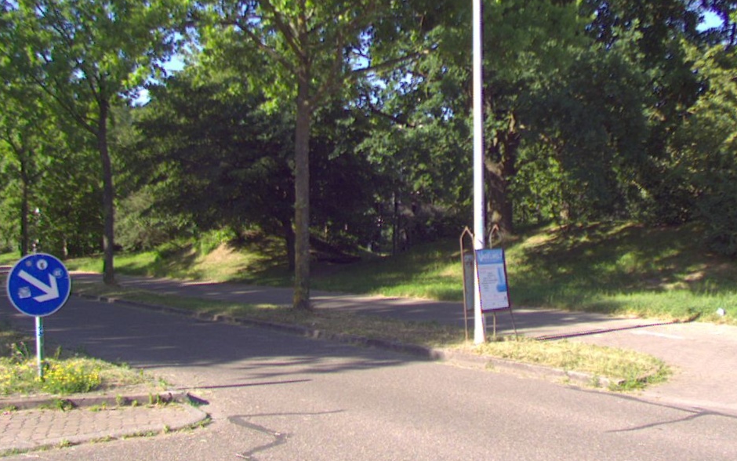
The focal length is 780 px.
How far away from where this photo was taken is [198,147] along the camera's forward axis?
27228 millimetres

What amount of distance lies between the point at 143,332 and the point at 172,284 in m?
15.3

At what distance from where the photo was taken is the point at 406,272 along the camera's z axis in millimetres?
26387

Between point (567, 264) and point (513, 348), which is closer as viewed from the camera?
point (513, 348)

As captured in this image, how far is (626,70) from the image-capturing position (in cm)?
1908

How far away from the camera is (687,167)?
20589 millimetres

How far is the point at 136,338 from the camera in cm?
1237

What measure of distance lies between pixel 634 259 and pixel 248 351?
14.1m

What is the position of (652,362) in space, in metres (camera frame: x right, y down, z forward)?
(3.38, 1.53, 9.37)

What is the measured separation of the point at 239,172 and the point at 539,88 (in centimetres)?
1056

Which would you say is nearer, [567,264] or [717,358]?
[717,358]

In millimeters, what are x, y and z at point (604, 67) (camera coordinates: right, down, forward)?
(5705, -3835, 19045)

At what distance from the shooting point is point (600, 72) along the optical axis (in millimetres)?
19588

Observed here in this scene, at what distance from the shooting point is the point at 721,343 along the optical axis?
10.9 metres

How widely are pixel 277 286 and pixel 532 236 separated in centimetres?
913

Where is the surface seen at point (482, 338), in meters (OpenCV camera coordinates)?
(1.66, 1.53, 11.44)

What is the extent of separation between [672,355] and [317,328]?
5998mm

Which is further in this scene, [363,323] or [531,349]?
[363,323]

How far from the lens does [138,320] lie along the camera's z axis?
15.9 meters

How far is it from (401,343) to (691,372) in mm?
4281

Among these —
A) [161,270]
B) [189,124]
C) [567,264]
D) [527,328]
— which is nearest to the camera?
[527,328]

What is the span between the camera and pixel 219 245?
3579 cm

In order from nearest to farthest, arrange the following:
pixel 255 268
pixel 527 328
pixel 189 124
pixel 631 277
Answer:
pixel 527 328, pixel 631 277, pixel 189 124, pixel 255 268
